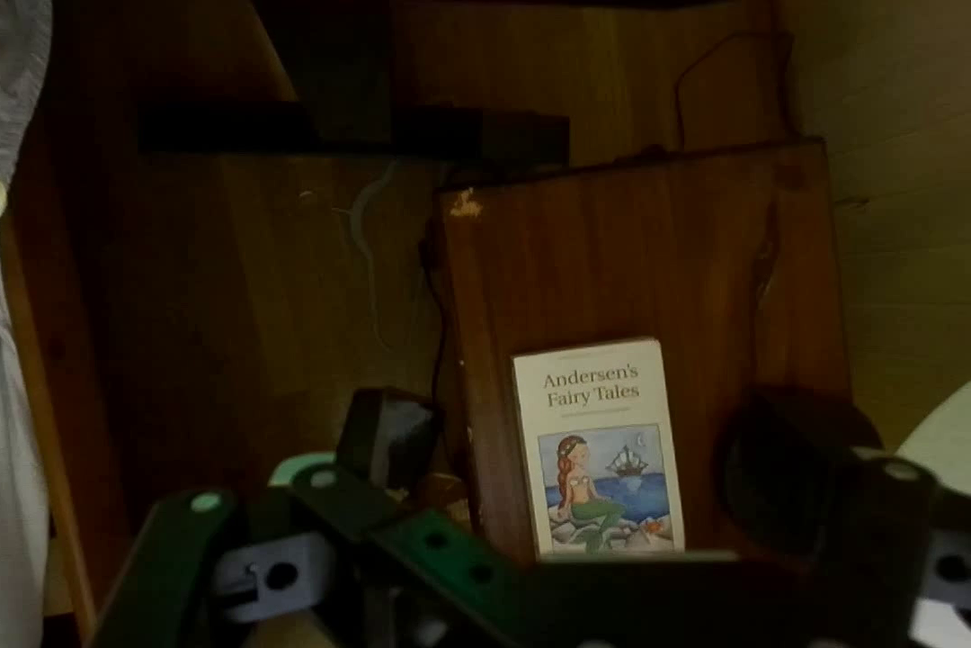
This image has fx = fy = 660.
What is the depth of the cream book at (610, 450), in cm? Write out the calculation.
Physical size: about 12.8 cm
Edges: (525, 461), (672, 443)
Size in the image = sqrt((672 - 525)^2 + (461 - 443)^2) = 148 px
Depth = focal length * physical size / size in the image = 660 * 12.8 / 148 = 57.1 cm
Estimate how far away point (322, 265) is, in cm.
109.6
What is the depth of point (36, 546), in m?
0.554
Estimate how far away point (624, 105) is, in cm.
111.0
